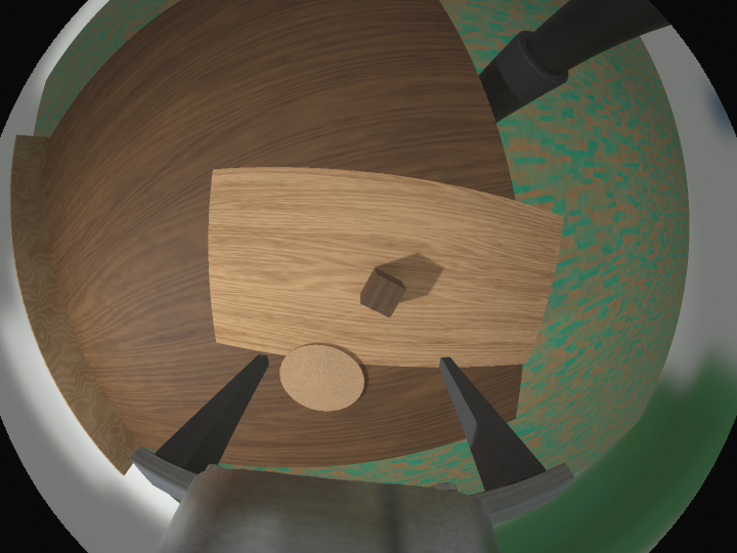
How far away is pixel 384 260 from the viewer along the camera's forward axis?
0.793ft

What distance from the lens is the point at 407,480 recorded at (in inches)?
64.24

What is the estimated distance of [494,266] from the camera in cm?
24.7

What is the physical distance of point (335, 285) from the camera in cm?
24.6

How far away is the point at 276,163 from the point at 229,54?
17.8 cm

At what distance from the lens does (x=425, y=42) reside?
0.598 ft

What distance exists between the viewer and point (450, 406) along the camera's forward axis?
0.292 metres

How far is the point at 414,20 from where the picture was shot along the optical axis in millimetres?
173

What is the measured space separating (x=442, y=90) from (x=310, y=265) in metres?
0.235

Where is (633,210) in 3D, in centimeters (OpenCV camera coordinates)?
(218.2, -54.4, 110.8)

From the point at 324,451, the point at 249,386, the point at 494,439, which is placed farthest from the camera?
the point at 324,451

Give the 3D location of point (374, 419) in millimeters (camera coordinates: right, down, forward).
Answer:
(8, 193, 293)

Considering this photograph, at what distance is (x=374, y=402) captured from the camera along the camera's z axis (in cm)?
28.5

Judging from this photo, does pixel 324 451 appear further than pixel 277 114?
Yes

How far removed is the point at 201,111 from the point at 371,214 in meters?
0.242

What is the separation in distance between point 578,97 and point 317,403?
2.173 metres

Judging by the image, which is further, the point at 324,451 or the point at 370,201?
the point at 324,451
